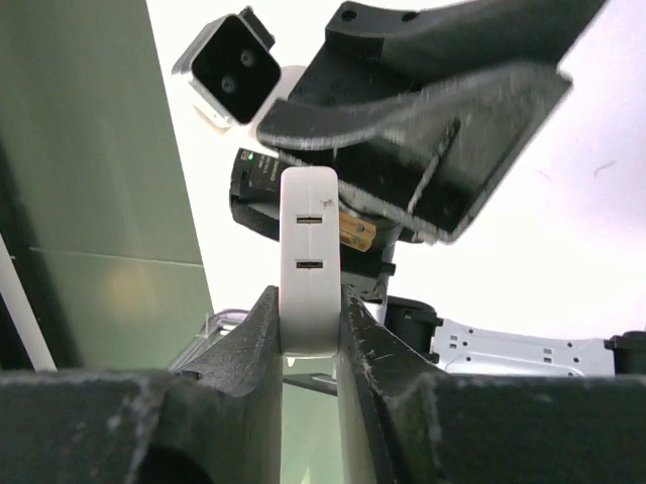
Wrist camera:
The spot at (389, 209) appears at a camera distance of 19.1 cm.
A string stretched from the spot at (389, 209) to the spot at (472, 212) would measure 3.5 cm.
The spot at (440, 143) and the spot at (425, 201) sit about 2.8 cm from each other.
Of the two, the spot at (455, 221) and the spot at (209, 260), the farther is the spot at (209, 260).
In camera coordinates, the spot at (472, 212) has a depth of 17.7 cm.
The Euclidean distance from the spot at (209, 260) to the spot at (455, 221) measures 92.6 cm.
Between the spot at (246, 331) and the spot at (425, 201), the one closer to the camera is the spot at (246, 331).
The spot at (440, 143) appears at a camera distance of 16.3 cm.
